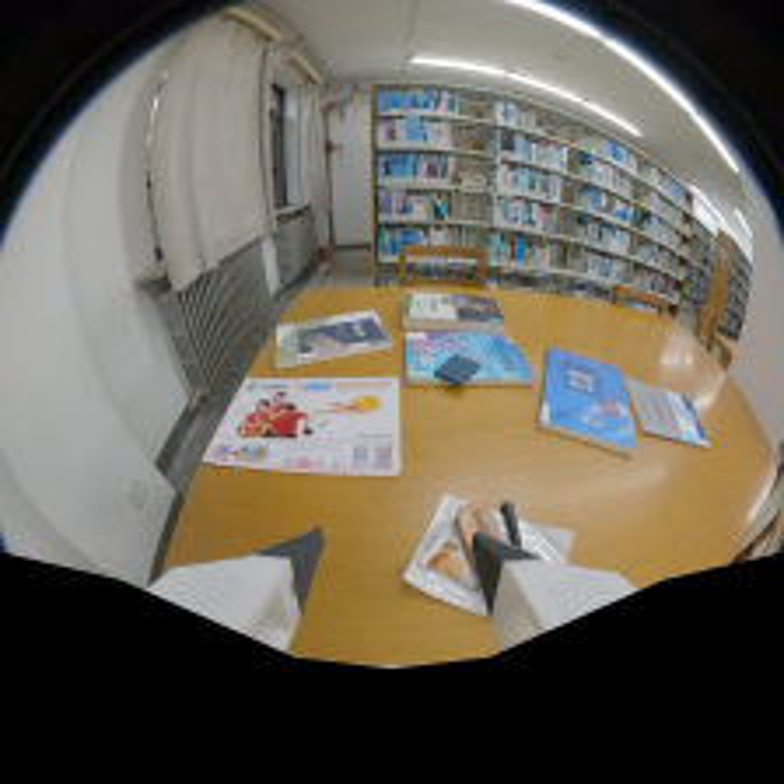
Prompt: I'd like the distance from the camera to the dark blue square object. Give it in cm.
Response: 56.4cm

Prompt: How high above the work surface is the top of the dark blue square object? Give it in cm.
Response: 2.4cm

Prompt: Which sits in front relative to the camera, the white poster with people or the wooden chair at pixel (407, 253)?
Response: the white poster with people

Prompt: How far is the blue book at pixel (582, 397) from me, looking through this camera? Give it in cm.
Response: 51.2cm

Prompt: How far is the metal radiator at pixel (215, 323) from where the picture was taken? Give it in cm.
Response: 155.0cm

